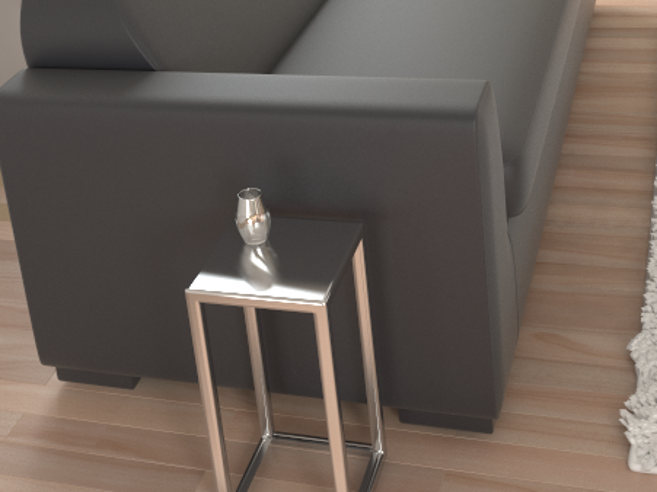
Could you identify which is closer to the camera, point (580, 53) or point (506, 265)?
point (506, 265)

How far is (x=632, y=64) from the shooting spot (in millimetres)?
3750

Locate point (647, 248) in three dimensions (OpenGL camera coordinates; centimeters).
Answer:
(69, 0, -292)

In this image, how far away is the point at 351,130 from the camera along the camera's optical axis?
2.14m

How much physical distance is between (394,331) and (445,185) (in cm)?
31

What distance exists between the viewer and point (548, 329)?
106 inches

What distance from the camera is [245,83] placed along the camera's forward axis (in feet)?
7.41

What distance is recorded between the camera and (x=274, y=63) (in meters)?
2.75

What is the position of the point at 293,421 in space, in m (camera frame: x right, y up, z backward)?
(-0.07, -0.32, -2.51)

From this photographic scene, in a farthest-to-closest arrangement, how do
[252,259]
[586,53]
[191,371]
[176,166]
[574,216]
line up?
[586,53] > [574,216] > [191,371] > [176,166] > [252,259]

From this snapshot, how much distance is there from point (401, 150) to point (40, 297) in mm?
819

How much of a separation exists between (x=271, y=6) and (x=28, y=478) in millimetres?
1090

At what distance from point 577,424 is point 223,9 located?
104 cm

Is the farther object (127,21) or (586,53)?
(586,53)

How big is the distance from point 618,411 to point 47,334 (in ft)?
3.53

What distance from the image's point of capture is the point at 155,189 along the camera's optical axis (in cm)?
231

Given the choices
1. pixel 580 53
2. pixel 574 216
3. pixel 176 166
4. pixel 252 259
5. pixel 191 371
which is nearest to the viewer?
pixel 252 259

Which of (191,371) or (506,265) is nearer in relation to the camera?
(506,265)

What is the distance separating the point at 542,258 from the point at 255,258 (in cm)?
100

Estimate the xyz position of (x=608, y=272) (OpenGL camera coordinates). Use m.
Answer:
(0.59, -0.05, -2.85)

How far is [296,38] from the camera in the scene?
9.46ft

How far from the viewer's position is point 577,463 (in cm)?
236

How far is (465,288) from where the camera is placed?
2.24 meters
